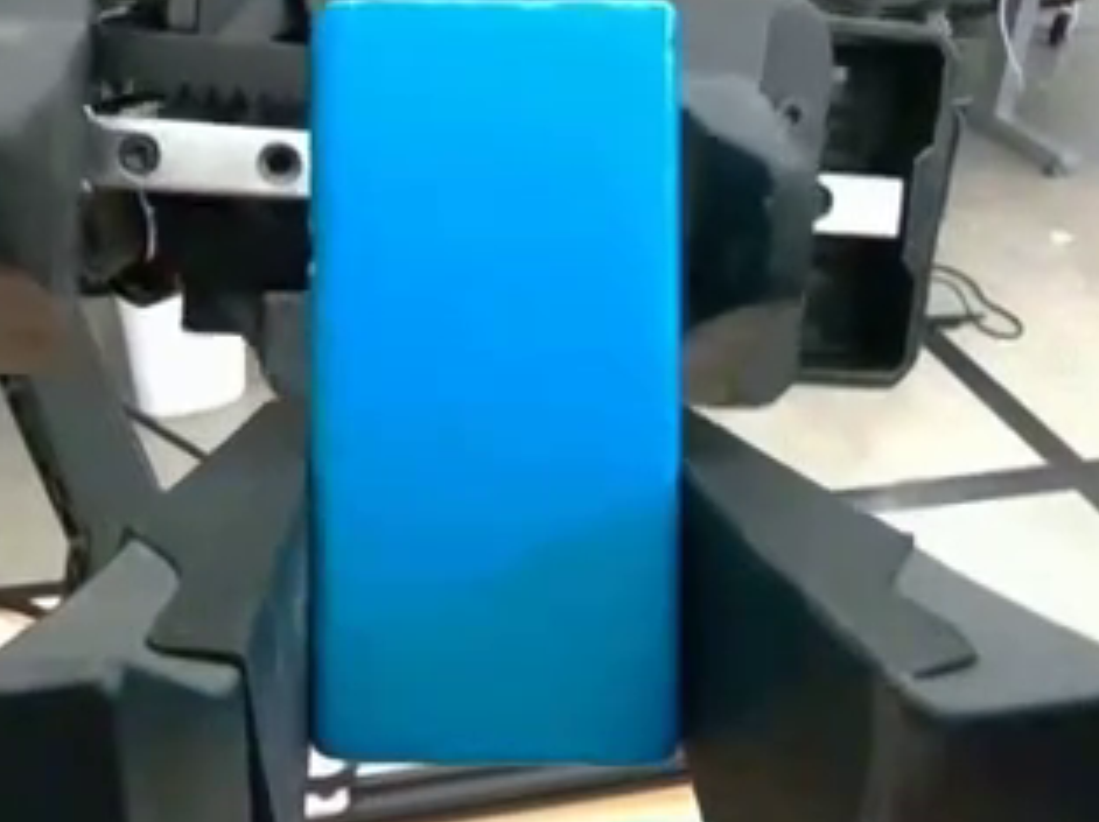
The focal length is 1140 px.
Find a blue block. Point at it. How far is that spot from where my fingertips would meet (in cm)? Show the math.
Where the fingertips would meet: pixel (498, 450), depth: about 10.9 cm
Blue block: pixel (495, 372), depth: about 8.8 cm
Forward = object depth - fingertip depth = 8.8 - 10.9 = -2.1 cm
Right of the fingertips: about -0.2 cm
Down from the fingertips: about -1.0 cm
Distance = sqrt(forward^2 + right^2 + down^2) = sqrt((-2.1)^2 + (-0.2)^2 + (-1.0)^2) = 2.3 cm
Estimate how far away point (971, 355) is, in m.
2.429
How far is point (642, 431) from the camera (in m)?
0.088
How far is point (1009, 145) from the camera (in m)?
3.397
